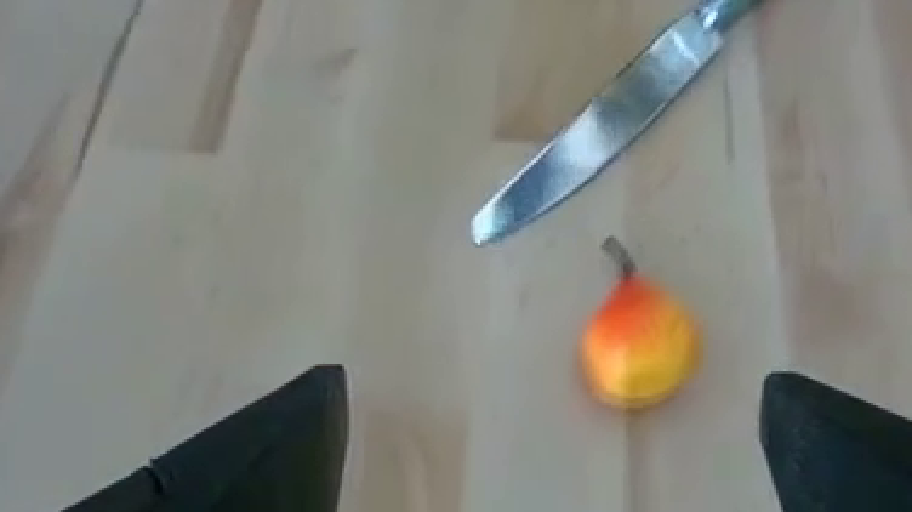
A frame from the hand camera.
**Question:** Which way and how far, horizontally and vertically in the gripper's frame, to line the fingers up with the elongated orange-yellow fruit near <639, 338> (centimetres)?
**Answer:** right by 2.8 and down by 2.9

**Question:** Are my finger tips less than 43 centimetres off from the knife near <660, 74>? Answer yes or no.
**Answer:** yes

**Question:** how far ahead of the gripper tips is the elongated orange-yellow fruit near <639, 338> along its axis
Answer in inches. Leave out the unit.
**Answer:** 3.3

